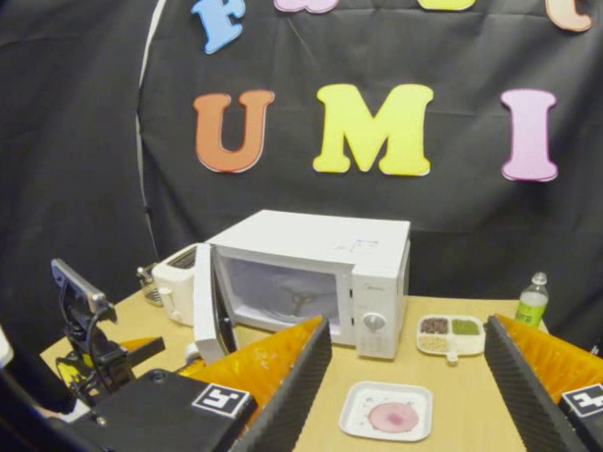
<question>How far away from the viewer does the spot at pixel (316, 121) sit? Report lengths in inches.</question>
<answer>37.5 inches.</answer>
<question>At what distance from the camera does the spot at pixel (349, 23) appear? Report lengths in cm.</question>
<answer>80.1 centimetres.</answer>
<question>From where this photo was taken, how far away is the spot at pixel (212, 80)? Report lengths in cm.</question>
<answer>98.4 centimetres.</answer>
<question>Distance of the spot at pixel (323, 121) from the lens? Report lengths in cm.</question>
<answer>95.3 centimetres.</answer>
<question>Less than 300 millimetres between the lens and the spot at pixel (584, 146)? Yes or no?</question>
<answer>No.</answer>
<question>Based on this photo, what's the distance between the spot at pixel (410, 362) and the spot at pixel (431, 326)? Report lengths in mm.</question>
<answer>137 millimetres.</answer>
